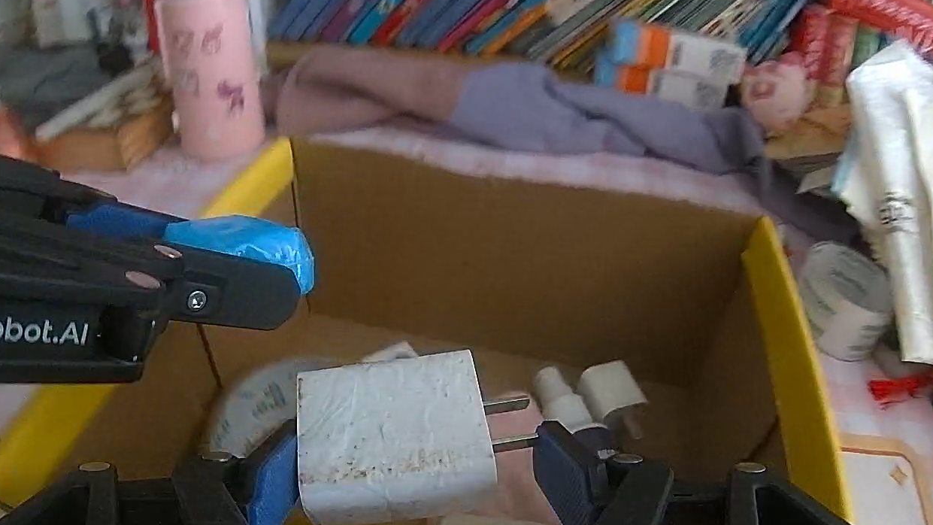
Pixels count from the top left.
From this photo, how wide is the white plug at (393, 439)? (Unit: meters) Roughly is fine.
Width-wise, the white plug at (393, 439) comes in at 0.04 meters.
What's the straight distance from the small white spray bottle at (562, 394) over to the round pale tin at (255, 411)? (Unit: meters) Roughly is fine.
A straight line from the small white spray bottle at (562, 394) to the round pale tin at (255, 411) would be 0.14 meters long.
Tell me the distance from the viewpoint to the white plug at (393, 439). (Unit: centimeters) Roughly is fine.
The white plug at (393, 439) is at a depth of 12 centimeters.
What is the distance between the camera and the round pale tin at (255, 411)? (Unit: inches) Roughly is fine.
In camera coordinates, the round pale tin at (255, 411) has a depth of 9 inches.
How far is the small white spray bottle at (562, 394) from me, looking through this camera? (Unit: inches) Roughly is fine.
The small white spray bottle at (562, 394) has a depth from the camera of 10 inches.
